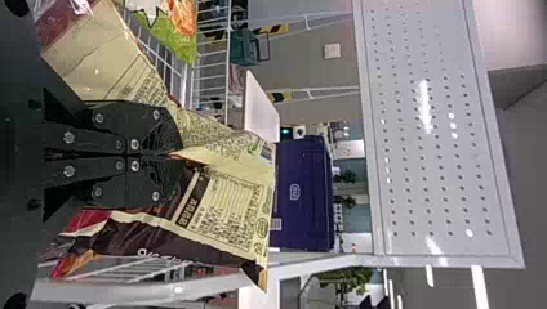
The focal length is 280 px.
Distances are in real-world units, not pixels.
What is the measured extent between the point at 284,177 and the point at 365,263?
3.077 feet

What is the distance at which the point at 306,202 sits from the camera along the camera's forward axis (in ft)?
4.136

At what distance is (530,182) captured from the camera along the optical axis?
2.219m

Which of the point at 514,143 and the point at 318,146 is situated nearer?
the point at 318,146

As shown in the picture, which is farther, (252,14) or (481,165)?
(252,14)

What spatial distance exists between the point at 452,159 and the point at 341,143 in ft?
23.098

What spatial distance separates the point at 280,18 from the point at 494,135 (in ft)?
7.966

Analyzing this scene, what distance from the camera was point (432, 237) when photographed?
38.3cm

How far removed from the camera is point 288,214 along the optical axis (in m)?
1.275

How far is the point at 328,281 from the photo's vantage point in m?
7.692

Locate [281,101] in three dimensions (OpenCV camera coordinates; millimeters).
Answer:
(35, -441, 2366)

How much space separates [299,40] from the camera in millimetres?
2406

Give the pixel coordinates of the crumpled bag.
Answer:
(219, 200)

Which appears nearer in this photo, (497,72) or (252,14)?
(497,72)

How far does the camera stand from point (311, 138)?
1330mm

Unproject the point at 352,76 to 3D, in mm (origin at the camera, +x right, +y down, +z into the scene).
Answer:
(597, -611, 2222)

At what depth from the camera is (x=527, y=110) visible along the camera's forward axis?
2.261m

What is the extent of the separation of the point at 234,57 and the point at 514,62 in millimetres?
1933
